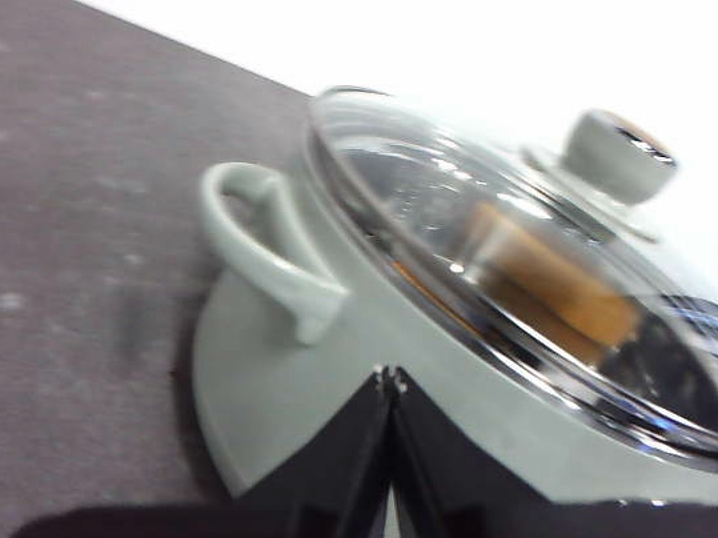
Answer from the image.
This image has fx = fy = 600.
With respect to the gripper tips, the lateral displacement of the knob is 8.6 centimeters right.
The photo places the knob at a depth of 23.6 centimeters.
